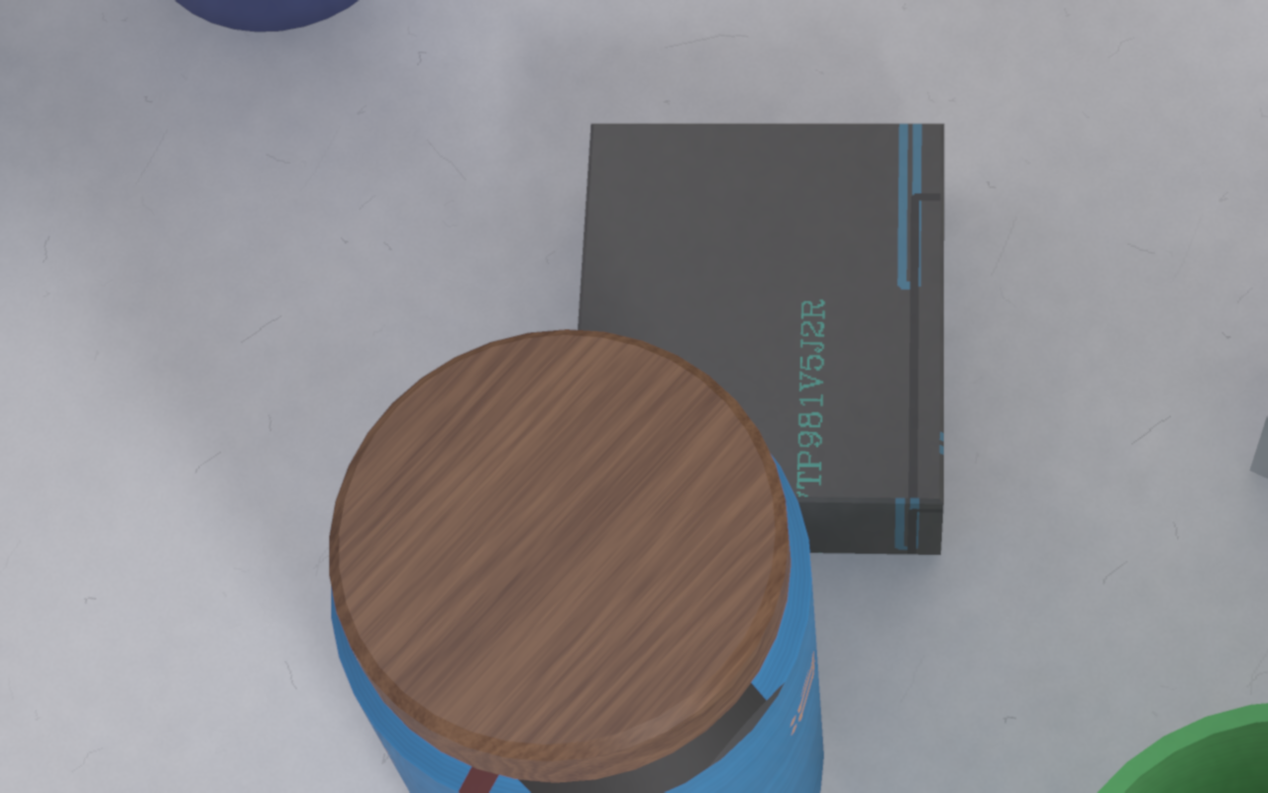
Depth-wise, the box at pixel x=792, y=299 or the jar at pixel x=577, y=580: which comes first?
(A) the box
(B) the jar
(B) the jar
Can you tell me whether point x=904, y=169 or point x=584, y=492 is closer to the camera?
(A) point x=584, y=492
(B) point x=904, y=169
(A) point x=584, y=492
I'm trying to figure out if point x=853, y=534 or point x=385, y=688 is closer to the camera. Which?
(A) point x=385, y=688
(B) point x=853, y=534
(A) point x=385, y=688
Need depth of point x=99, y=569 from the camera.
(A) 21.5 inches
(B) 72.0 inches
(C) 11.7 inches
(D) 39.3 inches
(A) 21.5 inches
